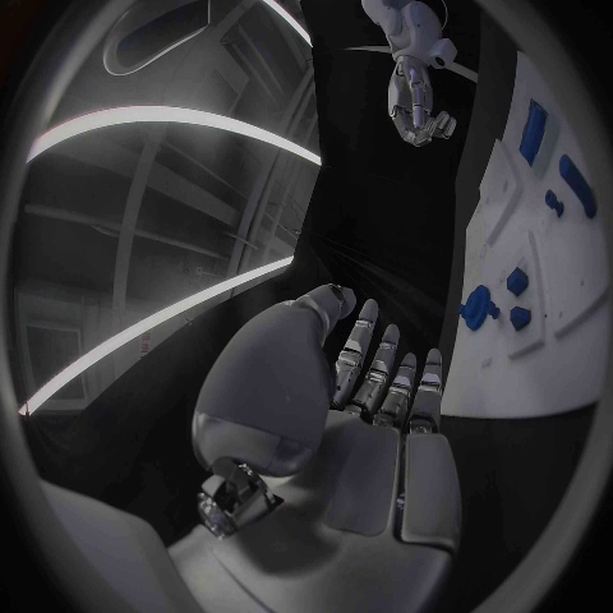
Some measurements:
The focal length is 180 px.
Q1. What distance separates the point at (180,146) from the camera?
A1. 146.5 cm

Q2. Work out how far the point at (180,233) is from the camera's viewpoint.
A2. 191.3 cm

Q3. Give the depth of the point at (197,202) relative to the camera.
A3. 191.8 cm

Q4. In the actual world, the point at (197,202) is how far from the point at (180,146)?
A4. 66.5 cm

